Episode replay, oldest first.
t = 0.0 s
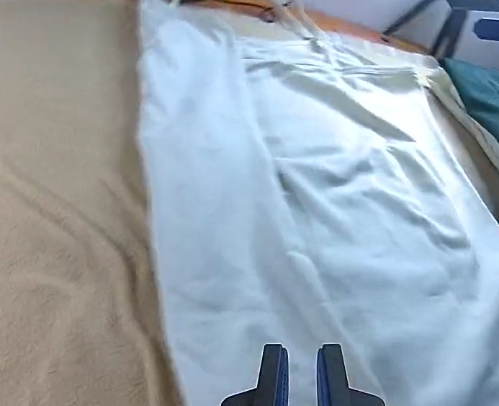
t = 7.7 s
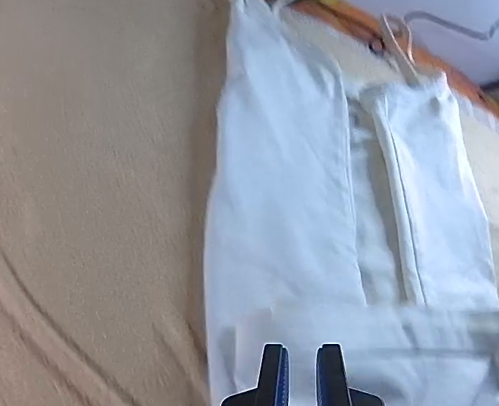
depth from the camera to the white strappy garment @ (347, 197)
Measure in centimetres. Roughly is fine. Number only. 24
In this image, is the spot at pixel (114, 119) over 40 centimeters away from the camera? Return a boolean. False
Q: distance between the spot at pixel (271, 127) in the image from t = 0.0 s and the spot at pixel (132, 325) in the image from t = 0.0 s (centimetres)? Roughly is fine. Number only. 19
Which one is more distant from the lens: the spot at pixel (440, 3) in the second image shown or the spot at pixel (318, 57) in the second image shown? spot at pixel (440, 3) in the second image shown
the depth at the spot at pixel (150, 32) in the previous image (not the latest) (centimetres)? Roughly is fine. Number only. 35
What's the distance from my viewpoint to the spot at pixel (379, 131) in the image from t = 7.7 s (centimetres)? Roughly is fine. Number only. 29
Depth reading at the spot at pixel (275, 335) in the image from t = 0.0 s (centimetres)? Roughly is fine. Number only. 21
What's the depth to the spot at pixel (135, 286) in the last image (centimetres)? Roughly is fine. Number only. 16
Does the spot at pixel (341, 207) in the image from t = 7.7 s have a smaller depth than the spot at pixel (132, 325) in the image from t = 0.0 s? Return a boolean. False
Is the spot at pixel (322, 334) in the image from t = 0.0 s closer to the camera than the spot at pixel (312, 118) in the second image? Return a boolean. True
